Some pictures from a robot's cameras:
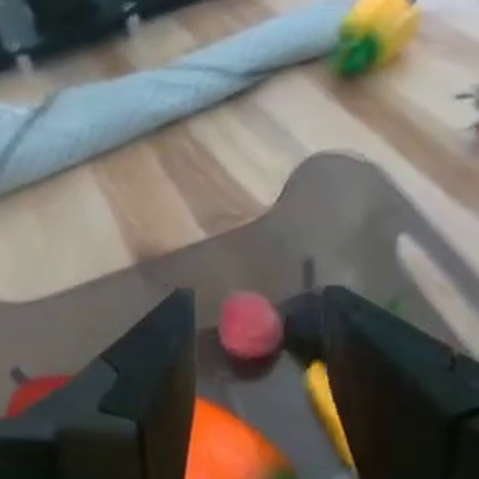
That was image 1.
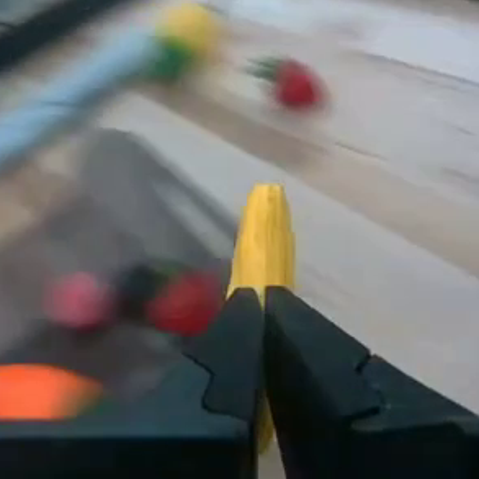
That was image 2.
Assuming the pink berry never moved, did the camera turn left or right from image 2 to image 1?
left
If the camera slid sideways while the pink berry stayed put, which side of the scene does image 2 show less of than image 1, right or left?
left
